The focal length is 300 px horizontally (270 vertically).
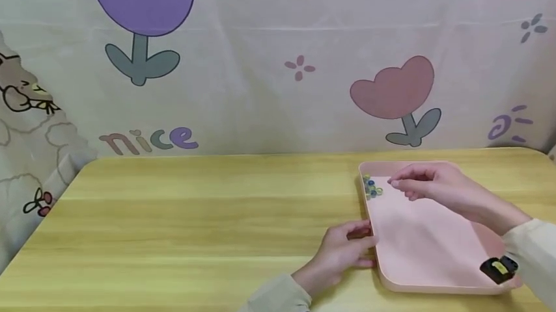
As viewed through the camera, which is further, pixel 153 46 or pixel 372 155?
pixel 372 155

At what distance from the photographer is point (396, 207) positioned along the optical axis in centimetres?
53.7

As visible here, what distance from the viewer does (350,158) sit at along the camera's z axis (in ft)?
2.17

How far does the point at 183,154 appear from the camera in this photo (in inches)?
26.63

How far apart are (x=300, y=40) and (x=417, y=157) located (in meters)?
0.36

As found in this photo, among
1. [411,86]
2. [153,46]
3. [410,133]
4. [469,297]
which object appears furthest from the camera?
[410,133]

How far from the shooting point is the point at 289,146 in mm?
663

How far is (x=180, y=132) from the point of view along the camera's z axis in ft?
2.07

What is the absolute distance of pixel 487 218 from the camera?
340 mm

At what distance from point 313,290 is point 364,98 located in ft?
1.26

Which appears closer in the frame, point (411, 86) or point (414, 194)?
point (414, 194)

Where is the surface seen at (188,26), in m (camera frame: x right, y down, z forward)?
(-0.135, -0.216, 0.464)

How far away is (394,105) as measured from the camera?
0.58 metres

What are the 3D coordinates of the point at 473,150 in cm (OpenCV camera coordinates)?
(42.0, -1.1, 64.8)

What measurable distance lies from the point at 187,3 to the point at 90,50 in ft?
0.61

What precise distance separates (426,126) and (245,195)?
0.40 meters

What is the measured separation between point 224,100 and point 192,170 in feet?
0.61

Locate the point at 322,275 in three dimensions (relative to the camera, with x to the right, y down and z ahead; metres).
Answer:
(0.055, 0.168, 0.371)

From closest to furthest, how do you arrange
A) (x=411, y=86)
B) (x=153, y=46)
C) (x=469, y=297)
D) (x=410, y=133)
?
(x=469, y=297)
(x=153, y=46)
(x=411, y=86)
(x=410, y=133)

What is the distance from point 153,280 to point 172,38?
1.343ft

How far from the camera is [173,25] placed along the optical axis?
46.2 centimetres

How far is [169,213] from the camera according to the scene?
1.793 feet

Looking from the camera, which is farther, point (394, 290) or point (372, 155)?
point (372, 155)
